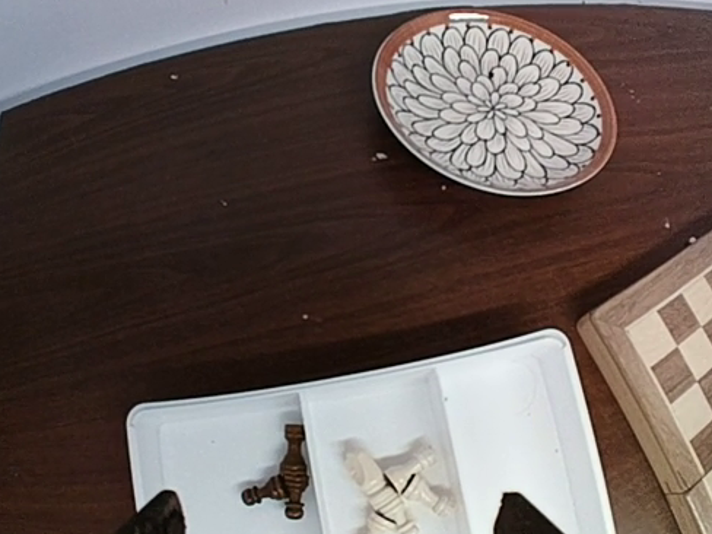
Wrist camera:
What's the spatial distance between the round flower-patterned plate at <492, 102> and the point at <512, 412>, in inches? Around 10 inches
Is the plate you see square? No, it's round.
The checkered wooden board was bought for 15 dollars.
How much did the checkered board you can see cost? 15 dollars
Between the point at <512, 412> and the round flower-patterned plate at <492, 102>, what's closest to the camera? The point at <512, 412>
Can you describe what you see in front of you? I see a dark wooden table with a patterned plate at the top and the corner of a checkered board on the right. A divided white tray at the bottom holds some dark brown and cream chess pieces, with one section looking empty.
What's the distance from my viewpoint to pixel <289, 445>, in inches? Around 11 inches
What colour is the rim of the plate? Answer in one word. Brown
